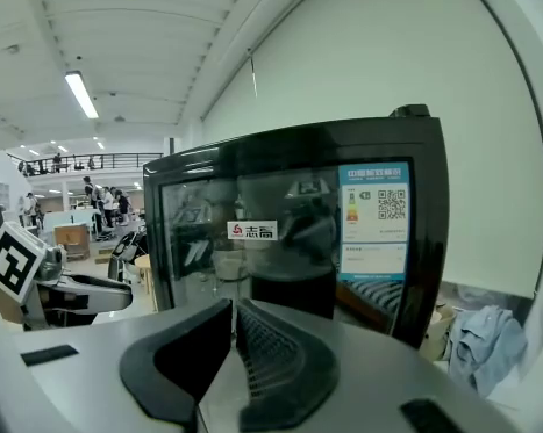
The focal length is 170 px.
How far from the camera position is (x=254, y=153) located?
181 mm

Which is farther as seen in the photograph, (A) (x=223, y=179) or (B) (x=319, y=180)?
(A) (x=223, y=179)

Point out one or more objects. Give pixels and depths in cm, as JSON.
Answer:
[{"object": "label", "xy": [376, 219], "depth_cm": 15.9}, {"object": "fridge", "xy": [295, 222], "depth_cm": 18.0}]

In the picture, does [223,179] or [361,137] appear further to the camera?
[223,179]

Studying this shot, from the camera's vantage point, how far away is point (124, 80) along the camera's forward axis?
1.594m

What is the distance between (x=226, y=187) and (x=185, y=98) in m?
3.446

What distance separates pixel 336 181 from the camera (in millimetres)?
166

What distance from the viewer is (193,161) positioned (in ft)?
0.654

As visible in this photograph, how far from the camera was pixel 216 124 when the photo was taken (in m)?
2.360

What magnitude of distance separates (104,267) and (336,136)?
11.437ft

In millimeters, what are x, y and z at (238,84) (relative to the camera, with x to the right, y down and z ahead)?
(-330, -1578, 1746)

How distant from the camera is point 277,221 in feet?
0.604

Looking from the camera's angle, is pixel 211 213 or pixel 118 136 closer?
pixel 211 213

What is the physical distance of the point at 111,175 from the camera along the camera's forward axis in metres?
3.437

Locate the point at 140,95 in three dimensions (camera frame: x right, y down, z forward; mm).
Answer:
(-2122, -2072, 2043)

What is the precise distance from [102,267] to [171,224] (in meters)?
3.287

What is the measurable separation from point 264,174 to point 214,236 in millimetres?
96

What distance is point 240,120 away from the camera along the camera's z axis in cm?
181.8
